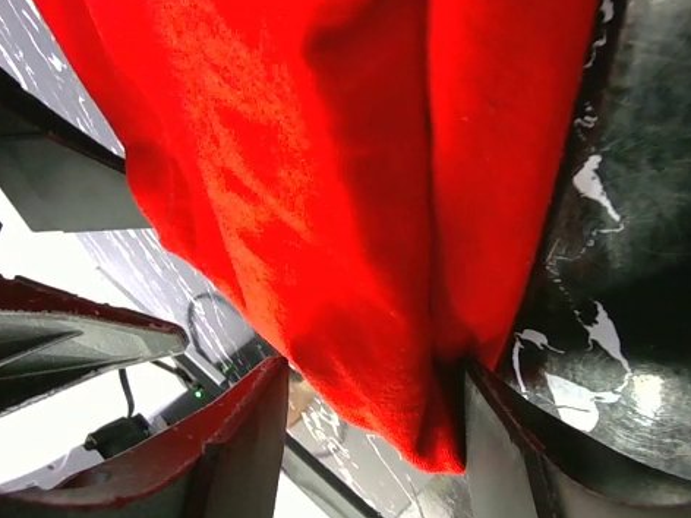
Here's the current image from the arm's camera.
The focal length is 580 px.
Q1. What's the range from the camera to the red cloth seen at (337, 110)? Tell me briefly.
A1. 9.8 cm.

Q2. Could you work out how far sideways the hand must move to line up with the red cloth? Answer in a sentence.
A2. It comes to 0.5 cm to the left.

